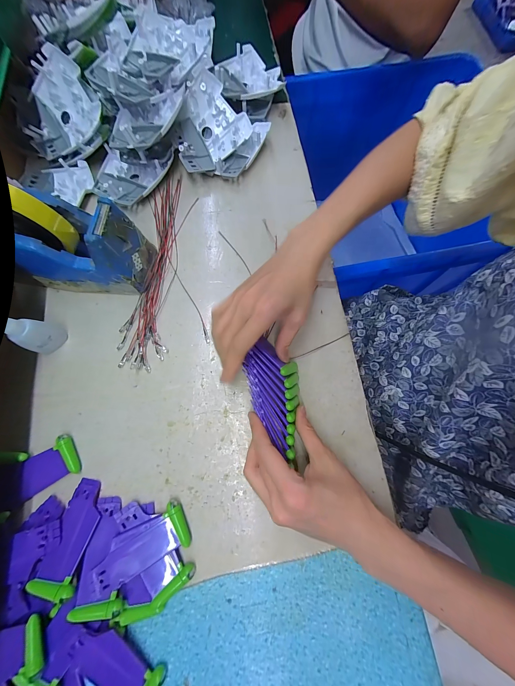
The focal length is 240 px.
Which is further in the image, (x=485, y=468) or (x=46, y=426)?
(x=46, y=426)

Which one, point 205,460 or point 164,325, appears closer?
point 205,460

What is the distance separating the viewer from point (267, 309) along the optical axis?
0.213m

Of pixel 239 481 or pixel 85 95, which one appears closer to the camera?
pixel 239 481

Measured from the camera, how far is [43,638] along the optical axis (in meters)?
0.206

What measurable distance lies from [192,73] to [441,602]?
0.619 m

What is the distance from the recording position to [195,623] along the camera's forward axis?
0.731ft

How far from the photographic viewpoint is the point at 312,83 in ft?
1.639

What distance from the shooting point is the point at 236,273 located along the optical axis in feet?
1.067

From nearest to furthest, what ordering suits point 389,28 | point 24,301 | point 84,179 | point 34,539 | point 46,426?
point 34,539
point 46,426
point 24,301
point 84,179
point 389,28

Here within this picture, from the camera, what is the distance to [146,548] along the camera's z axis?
0.228m

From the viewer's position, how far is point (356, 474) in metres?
0.262

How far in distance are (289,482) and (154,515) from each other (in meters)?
0.155

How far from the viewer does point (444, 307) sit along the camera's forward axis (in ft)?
0.832

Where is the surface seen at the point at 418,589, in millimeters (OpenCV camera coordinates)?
(125, 191, 183)

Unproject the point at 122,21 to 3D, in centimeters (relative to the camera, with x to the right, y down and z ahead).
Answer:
(-20.7, -49.5, 36.5)

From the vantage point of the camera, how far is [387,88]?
0.526 meters

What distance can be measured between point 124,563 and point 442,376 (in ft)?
1.224

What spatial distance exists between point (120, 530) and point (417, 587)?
0.263 metres

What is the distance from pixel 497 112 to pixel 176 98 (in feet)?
1.157

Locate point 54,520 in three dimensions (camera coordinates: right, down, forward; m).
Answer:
(-0.202, 0.176, 0.235)

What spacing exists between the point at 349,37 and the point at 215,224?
0.592m

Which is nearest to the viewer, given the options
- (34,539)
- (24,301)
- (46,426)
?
(34,539)
